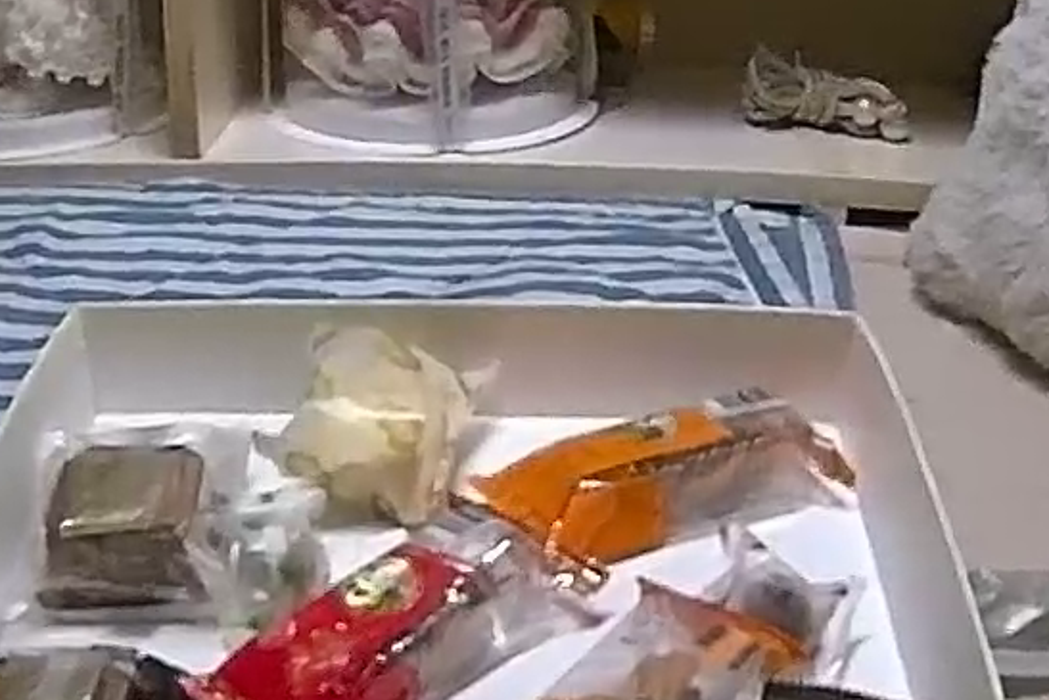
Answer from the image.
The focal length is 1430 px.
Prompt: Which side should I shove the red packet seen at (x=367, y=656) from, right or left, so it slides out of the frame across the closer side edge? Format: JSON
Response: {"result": "right"}

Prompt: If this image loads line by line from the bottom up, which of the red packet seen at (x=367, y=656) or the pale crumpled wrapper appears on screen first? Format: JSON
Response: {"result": "the red packet"}

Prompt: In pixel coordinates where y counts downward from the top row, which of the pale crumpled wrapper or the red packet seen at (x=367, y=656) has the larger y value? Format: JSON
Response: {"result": "the red packet"}

